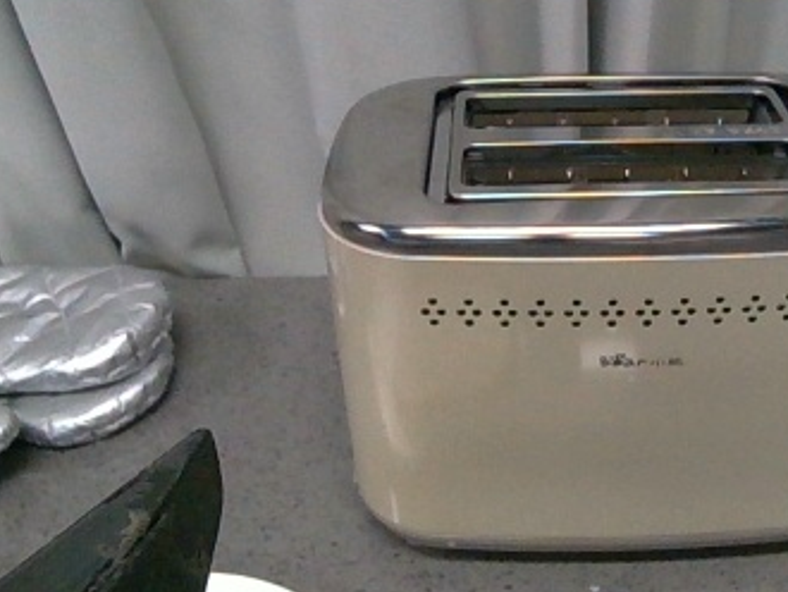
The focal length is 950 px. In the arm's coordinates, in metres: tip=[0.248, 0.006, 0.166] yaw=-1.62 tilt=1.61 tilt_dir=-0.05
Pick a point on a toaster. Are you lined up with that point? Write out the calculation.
Toaster: pixel (629, 297)
Where the gripper would land if it went straight down: below the image
Gap right in the image: about 0.028 m
Gap up in the image: about 0.222 m
Image right, in the arm's axes = (cos(yaw), sin(yaw)) = (cos(-1.62), sin(-1.62)) = (-0.049, -0.999)
Image up, in the arm's axes = (-sin(yaw), cos(yaw)) = (0.999, -0.049)
Move = gap right * image right + gap up * image up = 0.028 * (-0.049, -0.999) + 0.222 * (0.999, -0.049) = (0.220, -0.039) m
Target = tip + move = (0.248, 0.006) + (0.220, -0.039) = (0.468, -0.033) m
Distance to move = sqrt(0.220^2 + (-0.039)^2) = 0.223 m
Lined up (within 0.02 m)? 0.223 >= 0.02, so no
